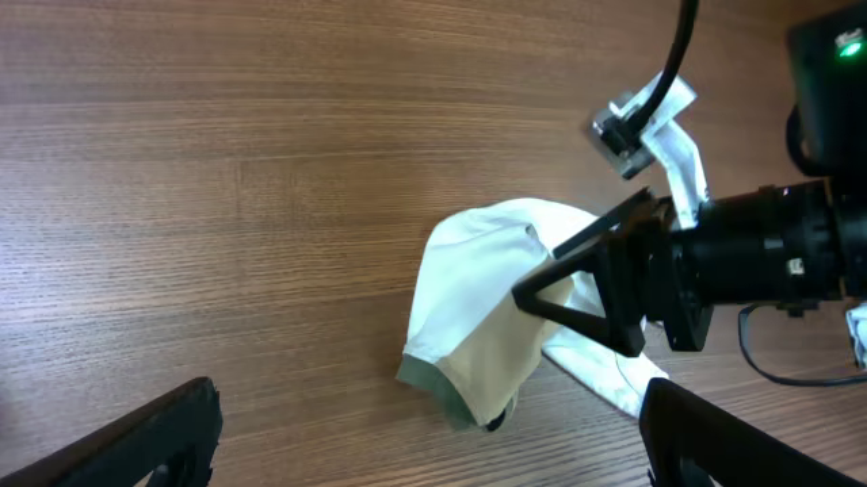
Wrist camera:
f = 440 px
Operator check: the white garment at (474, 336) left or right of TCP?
right
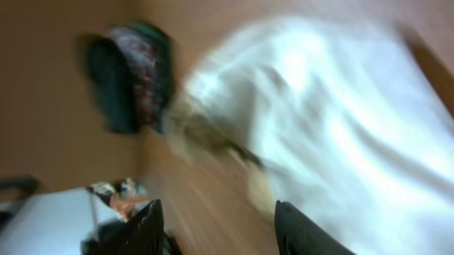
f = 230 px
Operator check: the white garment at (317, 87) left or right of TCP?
right
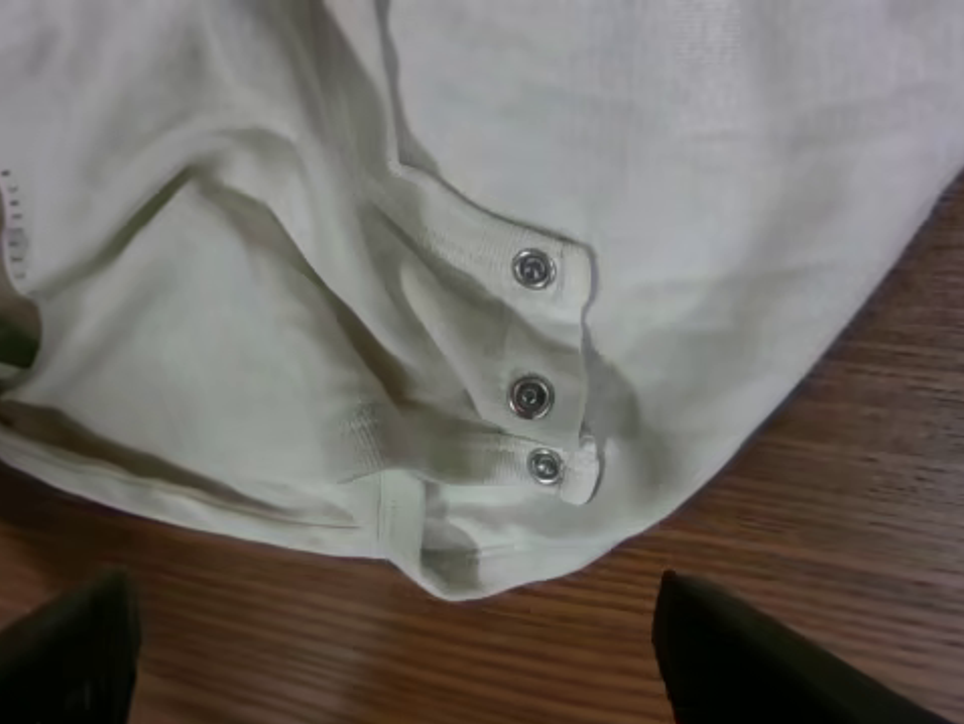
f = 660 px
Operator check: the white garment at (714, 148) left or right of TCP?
right
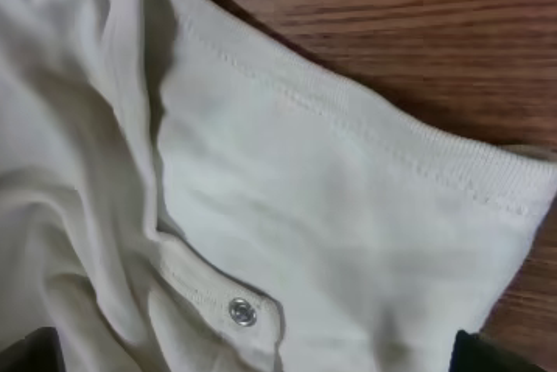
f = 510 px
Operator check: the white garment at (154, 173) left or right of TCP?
left
